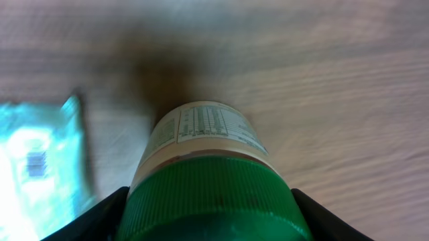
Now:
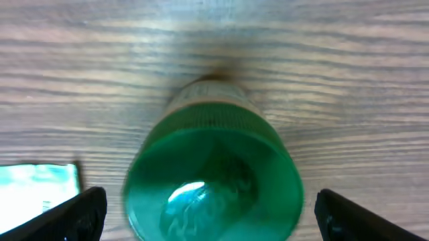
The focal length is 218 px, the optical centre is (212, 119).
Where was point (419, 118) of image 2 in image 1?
out of view
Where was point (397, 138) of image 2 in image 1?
out of view
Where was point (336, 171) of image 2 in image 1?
[379, 96]
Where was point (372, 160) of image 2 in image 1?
[412, 81]
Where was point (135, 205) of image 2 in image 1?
moved
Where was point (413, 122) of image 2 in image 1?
out of view
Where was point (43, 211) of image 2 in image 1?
[24, 179]
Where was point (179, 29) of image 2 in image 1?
out of view
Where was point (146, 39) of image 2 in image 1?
out of view
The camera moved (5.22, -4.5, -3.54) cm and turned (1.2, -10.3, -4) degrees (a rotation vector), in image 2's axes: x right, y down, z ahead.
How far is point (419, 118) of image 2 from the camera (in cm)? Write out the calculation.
Match in image 1: out of view, so can't triangulate
Estimated depth ≈ 15.5 cm
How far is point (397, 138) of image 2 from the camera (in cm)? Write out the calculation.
Match in image 1: out of view, so can't triangulate
Estimated depth ≈ 16.0 cm
